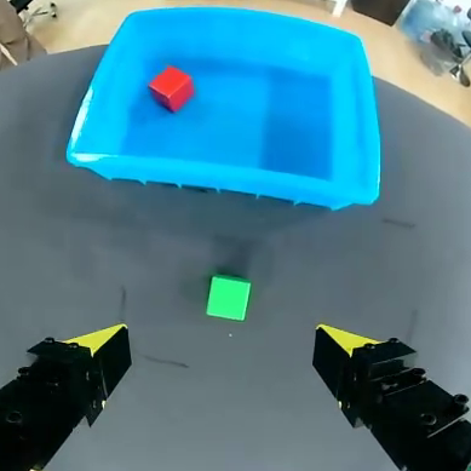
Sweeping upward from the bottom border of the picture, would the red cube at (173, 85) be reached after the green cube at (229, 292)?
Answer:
yes
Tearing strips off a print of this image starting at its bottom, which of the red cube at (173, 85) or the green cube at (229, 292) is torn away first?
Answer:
the green cube
